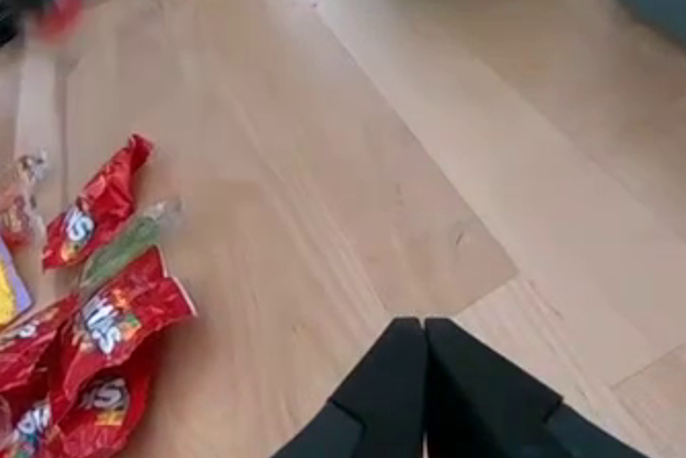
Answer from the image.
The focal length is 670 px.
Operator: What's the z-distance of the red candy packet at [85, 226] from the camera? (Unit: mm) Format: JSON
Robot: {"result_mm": 356}
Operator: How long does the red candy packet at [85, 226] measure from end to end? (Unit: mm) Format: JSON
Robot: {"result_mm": 83}
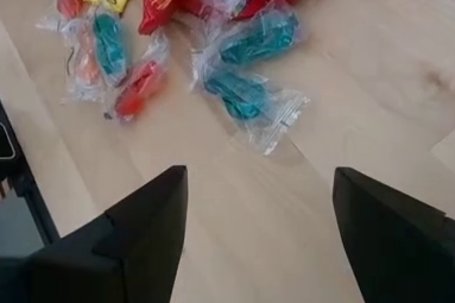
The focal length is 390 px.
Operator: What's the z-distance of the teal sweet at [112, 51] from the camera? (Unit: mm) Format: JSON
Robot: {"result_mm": 275}
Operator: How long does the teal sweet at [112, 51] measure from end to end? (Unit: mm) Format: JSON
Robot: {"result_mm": 53}
